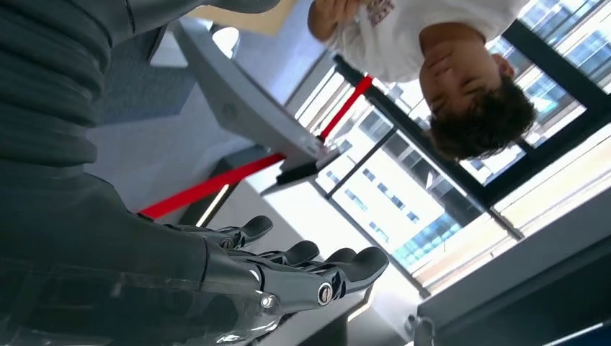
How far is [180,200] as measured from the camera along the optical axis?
3.151ft

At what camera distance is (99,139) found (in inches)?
68.42

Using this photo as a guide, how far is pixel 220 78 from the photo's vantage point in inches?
53.72

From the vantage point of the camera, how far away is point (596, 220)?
2.299m
